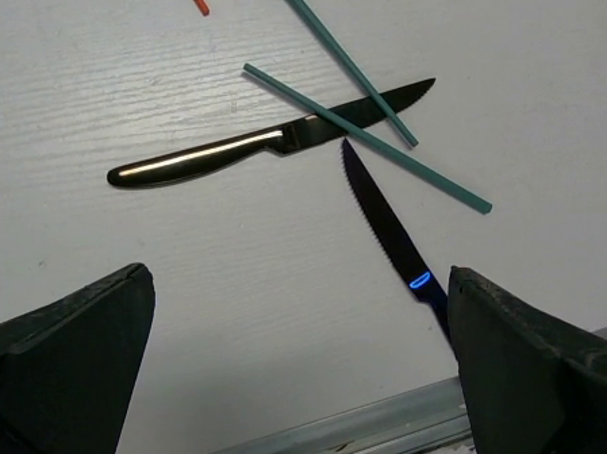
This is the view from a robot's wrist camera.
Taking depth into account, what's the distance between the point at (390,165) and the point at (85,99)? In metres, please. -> ~0.190 m
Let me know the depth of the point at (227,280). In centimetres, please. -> It's roughly 32.5 cm from the lens.
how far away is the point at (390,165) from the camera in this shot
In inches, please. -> I'd estimate 13.7 in.
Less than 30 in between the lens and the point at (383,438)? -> yes
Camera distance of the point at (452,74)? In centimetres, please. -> The depth is 35.8 cm.
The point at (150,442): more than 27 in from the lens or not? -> no
